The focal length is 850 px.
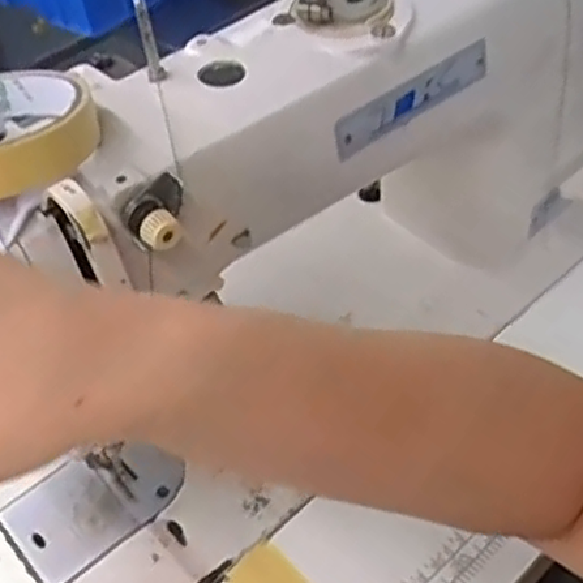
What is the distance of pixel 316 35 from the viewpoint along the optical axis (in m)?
0.392

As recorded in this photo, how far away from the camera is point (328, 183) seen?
0.408m

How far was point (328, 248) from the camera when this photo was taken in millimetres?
587

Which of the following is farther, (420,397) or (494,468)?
(494,468)

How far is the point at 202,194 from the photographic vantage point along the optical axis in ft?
1.185

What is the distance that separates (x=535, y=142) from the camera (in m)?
0.517

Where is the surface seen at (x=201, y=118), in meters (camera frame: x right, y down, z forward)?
(-0.038, -0.074, 0.358)

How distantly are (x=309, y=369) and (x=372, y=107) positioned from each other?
0.195 m

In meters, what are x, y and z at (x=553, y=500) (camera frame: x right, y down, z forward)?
(0.091, 0.072, 0.298)

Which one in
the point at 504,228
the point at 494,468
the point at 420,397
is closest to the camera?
the point at 420,397

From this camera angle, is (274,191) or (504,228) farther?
(504,228)

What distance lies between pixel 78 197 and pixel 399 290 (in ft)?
1.088

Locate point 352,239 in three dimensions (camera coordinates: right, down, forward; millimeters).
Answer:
(43, -37, 593)

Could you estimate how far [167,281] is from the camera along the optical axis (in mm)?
370

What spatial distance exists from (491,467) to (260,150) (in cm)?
16.9

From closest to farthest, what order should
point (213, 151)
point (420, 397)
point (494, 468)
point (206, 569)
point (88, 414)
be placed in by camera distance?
point (88, 414), point (420, 397), point (494, 468), point (213, 151), point (206, 569)

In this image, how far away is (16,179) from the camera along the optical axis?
314mm

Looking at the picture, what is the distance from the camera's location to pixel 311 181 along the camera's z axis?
1.318 ft

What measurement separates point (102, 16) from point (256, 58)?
3.877ft

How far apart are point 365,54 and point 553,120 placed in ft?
0.570

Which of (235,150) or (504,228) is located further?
(504,228)

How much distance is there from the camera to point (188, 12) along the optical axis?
1.577 meters

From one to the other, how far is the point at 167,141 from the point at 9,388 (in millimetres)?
200
